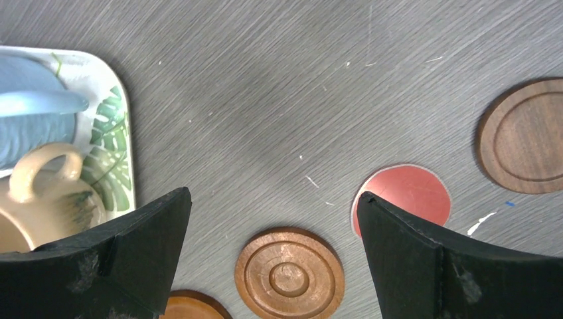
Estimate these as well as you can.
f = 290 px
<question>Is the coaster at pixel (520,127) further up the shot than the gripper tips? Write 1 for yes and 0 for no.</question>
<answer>1</answer>
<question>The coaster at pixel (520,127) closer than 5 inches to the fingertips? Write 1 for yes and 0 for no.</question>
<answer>0</answer>
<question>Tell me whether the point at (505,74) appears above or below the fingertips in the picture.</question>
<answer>above</answer>
